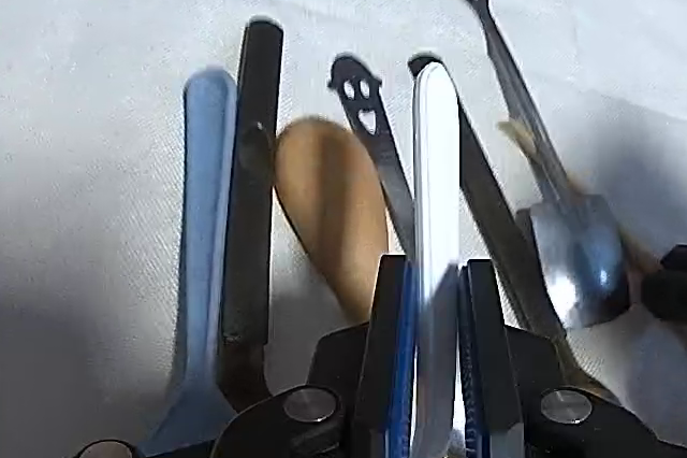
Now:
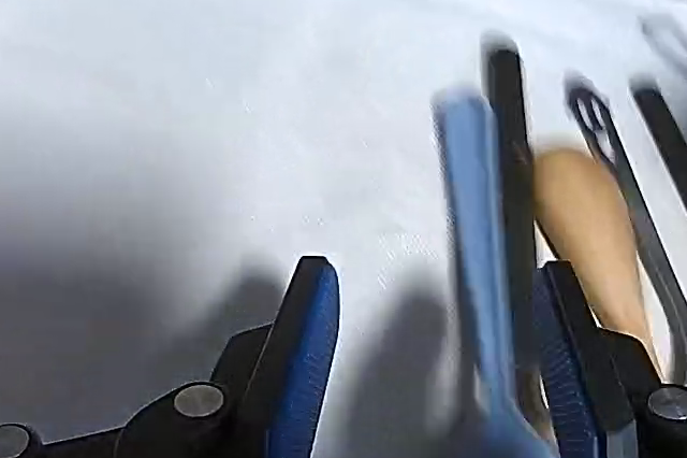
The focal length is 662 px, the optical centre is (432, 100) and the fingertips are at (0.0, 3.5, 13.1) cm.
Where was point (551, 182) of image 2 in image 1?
[291, 157]
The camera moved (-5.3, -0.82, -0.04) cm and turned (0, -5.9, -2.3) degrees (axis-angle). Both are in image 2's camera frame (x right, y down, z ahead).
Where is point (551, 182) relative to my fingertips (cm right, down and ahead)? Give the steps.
Same point in image 1: (291, 157)
Lens distortion: small
Without the rotation = (291, 157) rotated by (0, 5.9, 2.3) degrees = (359, 152)
Shift in x = 359 - 551 = -192 px
Pixels from centre = 359 - 432 = -73 px
Depth = (focal length · move right - pixels from centre · move ahead) / shift = (662 · (-5.3) - (-73) · (-0.04)) / (-192) = (-3508.6 - 2.92) / (-192) = -3511.52 / (-192) = 18.3 cm
Right of the camera = (x - centre x) · depth / focal length = (551 - 432) · 18.3 / 662 = 3.3 cm
Down from the camera = (y - centre y) · depth / focal length = (182 - 100) · 18.3 / 662 = 2.3 cm
From the fingertips = (right, down, depth) - fingertips = (3.3, 2.3, 18.3) - (0.0, 3.5, 13.1) = (3.3, -1.2, 5.2) cm
Between the fingers? no
